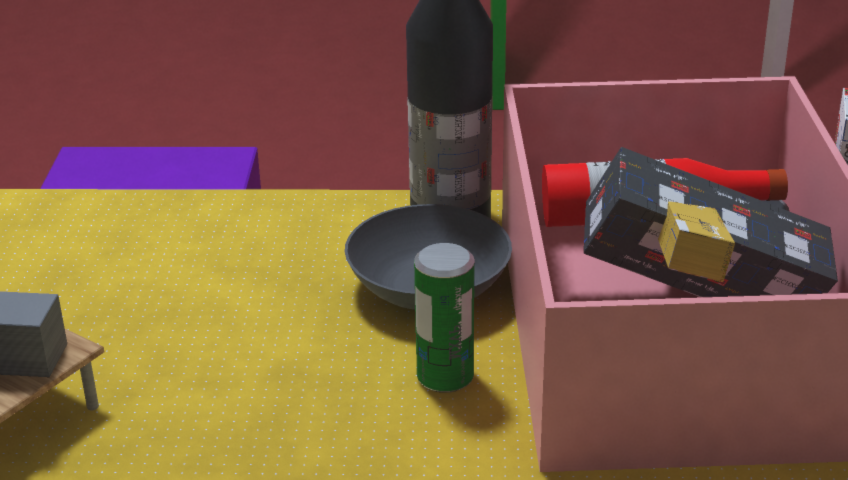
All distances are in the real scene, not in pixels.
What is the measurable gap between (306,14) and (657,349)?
3217 mm

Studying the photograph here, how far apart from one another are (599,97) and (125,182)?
1.577 m

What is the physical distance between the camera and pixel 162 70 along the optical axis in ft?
12.744

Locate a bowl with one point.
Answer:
[413,230]

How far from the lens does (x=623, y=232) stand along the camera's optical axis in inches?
47.90

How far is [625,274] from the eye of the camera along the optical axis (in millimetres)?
1437

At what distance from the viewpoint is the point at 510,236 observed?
1.418 meters

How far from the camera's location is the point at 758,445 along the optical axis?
1181mm

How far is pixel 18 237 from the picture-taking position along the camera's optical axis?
4.995 feet

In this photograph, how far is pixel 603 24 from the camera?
4.104 metres

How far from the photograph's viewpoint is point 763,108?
145.3 centimetres

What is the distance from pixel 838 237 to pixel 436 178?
0.410m

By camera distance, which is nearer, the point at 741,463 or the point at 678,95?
the point at 741,463

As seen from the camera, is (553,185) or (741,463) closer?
(741,463)

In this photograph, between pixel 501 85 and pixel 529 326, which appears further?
pixel 501 85

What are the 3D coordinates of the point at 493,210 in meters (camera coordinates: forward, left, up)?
(1.555, -0.077, 0.033)

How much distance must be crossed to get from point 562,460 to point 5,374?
19.11 inches

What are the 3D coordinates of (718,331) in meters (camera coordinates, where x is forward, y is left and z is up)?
(1.116, -0.235, -0.073)
